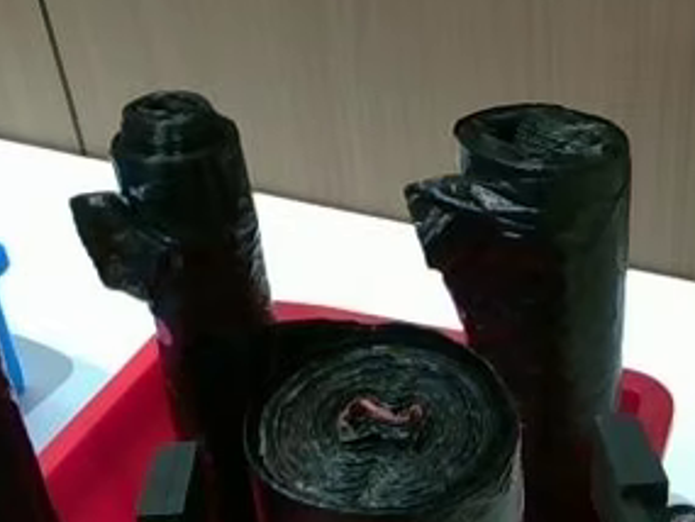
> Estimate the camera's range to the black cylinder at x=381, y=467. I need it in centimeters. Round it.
16 centimetres
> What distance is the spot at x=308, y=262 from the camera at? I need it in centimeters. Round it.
52 centimetres
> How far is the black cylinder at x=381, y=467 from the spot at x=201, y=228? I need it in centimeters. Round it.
15 centimetres
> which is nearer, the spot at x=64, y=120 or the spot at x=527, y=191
The spot at x=527, y=191
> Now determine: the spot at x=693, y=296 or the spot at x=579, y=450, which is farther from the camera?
The spot at x=693, y=296
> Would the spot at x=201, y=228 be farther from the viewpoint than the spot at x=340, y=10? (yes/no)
No
